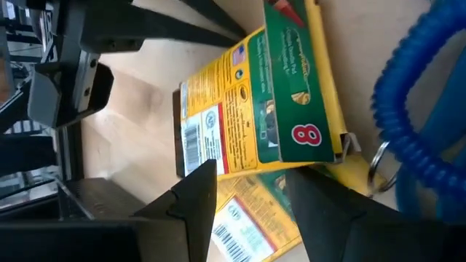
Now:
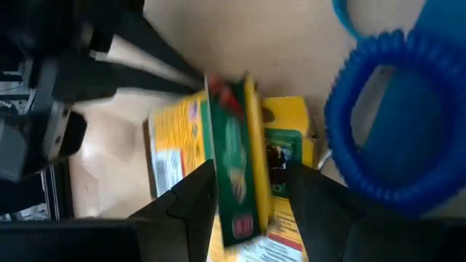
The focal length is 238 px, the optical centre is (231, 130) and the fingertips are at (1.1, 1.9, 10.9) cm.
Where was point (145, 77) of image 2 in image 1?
[176, 26]
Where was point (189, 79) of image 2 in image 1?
[226, 32]
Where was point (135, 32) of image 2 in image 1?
out of view
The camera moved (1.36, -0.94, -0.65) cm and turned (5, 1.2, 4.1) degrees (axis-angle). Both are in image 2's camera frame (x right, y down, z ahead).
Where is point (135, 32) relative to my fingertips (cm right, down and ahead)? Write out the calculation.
Match in image 1: out of view, so can't triangulate
Depth by eye: about 12.9 cm
Right of the camera = (x - centre x) * depth / focal length = (135 - 231) * 12.9 / 238 = -5.2 cm
Down from the camera = (y - centre y) * depth / focal length = (32 - 130) * 12.9 / 238 = -5.3 cm
Offset = (right, down, depth) - fingertips = (-5.2, -5.3, 12.9) - (1.1, 1.9, 10.9) = (-6.3, -7.2, 2.0) cm
Between the fingers? no
